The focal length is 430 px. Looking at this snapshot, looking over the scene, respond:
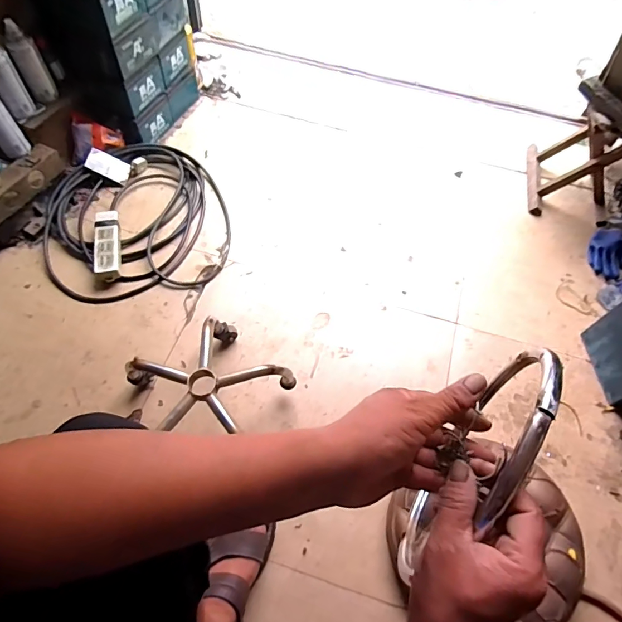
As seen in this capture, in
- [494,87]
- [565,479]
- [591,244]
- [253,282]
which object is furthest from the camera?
[494,87]

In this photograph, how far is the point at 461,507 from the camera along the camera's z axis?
316 mm

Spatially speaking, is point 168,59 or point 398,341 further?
point 168,59

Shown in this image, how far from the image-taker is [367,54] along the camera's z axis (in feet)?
6.198

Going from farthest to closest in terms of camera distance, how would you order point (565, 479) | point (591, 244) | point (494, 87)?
point (494, 87), point (591, 244), point (565, 479)

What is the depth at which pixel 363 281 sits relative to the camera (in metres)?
1.073

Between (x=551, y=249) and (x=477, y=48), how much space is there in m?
1.296

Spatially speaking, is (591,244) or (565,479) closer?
(565,479)

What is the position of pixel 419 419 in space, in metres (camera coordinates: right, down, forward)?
(0.081, 0.081, 0.317)

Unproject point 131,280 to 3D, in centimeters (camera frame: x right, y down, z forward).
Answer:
(-42.9, -7.0, 101.9)

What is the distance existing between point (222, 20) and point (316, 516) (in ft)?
6.398

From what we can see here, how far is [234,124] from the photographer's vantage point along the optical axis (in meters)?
1.395

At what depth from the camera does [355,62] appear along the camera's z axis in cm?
181.7

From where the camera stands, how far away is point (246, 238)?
111.6cm

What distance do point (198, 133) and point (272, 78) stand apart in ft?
1.309

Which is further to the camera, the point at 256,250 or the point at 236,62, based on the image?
the point at 236,62

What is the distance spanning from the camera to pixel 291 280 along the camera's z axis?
106.0 centimetres

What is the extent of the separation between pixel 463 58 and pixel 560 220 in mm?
1095

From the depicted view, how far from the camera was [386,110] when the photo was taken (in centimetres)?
150.4

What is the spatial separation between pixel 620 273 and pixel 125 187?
4.313ft

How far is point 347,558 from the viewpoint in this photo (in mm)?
742

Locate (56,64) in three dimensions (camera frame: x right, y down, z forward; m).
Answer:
(-0.646, -0.620, 1.115)

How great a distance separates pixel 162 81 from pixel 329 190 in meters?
0.571
